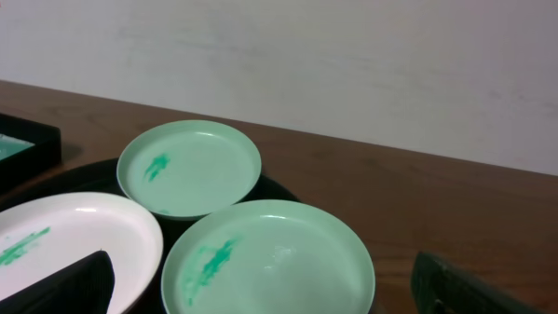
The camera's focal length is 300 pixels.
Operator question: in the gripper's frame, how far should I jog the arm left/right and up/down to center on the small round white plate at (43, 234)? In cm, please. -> left 21.8 centimeters and down 11.7 centimeters
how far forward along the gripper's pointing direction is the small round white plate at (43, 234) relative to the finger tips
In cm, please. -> 17.4 centimeters
